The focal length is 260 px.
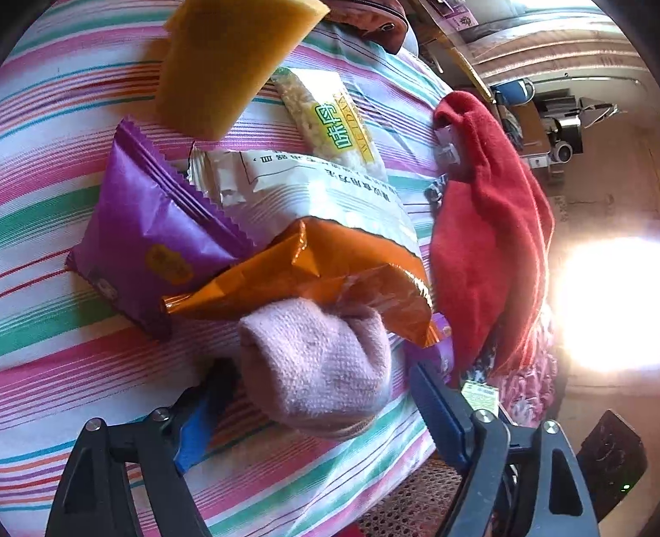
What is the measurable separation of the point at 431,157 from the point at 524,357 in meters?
0.268

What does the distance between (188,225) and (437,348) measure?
0.185m

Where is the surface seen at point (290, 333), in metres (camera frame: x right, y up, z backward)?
(-0.010, -0.017, -0.067)

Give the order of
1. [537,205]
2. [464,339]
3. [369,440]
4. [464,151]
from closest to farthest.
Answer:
1. [369,440]
2. [464,339]
3. [464,151]
4. [537,205]

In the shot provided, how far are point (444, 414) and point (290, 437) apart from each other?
0.296 ft

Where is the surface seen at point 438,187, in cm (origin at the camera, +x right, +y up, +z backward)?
(11.3, 8.6, -24.9)

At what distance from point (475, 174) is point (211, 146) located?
0.267 metres

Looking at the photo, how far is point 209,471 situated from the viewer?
0.295 feet

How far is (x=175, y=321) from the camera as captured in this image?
0.311ft

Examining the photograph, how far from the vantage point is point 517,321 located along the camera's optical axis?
0.215m

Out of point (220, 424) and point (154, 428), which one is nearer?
point (154, 428)

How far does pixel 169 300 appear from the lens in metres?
0.065

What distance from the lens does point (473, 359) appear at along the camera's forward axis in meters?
0.210

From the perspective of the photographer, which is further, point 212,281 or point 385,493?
point 385,493

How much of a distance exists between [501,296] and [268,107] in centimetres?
25.0

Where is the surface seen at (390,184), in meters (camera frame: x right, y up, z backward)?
(0.050, 0.070, -0.206)

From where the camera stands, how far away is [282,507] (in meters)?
0.110

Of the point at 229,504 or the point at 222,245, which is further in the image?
the point at 229,504

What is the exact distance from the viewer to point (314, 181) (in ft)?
0.267

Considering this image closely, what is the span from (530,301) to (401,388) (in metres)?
0.163

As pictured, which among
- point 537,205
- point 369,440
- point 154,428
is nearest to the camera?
point 154,428

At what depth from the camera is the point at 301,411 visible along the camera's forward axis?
0.068 m

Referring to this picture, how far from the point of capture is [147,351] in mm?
85
